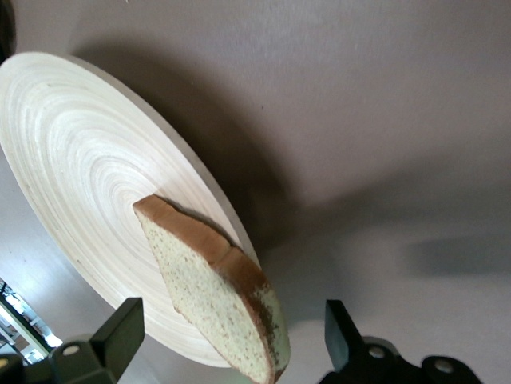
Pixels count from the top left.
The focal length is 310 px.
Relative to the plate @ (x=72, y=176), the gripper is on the right.
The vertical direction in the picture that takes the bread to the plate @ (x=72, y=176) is up.
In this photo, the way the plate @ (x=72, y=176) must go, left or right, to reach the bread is right.
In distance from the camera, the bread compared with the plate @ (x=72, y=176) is closer.
